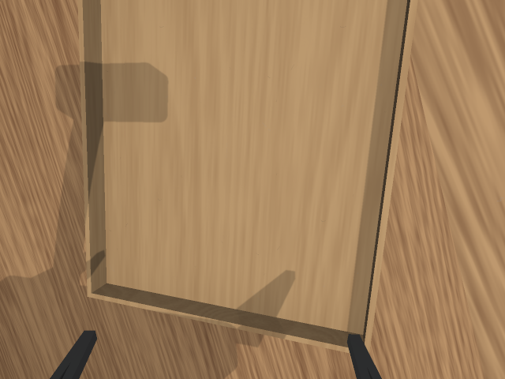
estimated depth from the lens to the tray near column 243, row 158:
19 centimetres.
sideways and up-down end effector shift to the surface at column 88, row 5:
7 centimetres to the left, 11 centimetres up.
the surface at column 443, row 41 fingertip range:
16 centimetres.
